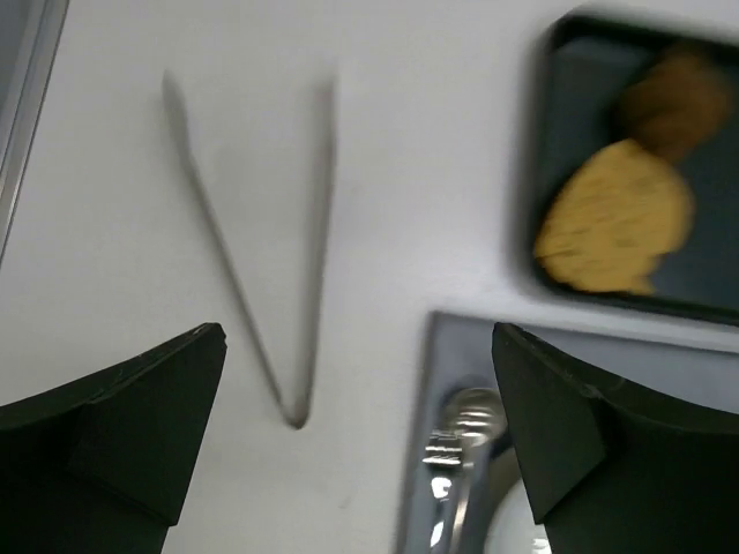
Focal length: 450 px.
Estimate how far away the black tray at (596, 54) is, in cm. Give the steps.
Physical size ≈ 23.9 cm
Edge pixels: (628, 307), (654, 28)
Size in pixels = sqrt((654 - 628)^2 + (307 - 28)^2) = 280 px
Depth = focal length * physical size / size in pixels = 450 * 23.9 / 280 = 38.4 cm
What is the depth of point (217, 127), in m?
0.36
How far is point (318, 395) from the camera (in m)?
0.34
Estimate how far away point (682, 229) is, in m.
0.38
